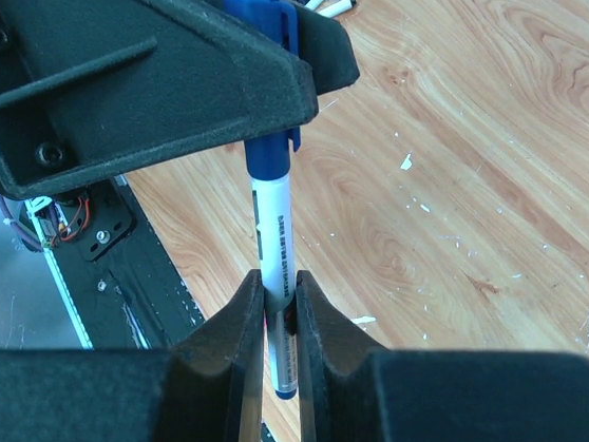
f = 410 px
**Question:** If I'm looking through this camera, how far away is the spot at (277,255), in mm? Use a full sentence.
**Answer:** From where the picture was taken, the spot at (277,255) is about 119 mm away.

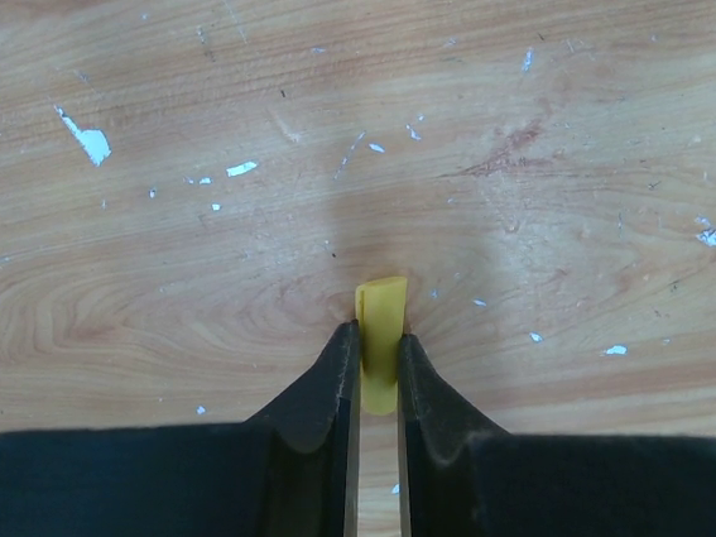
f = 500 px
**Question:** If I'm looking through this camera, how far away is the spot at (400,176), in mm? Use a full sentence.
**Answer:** From where the picture was taken, the spot at (400,176) is about 138 mm away.

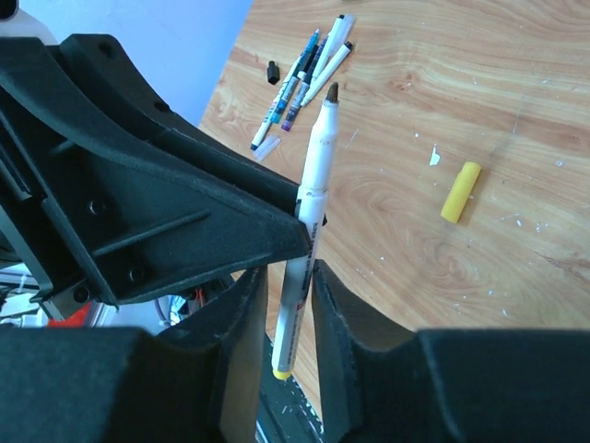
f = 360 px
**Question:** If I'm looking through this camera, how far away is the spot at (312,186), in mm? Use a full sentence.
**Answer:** From where the picture was taken, the spot at (312,186) is about 112 mm away.

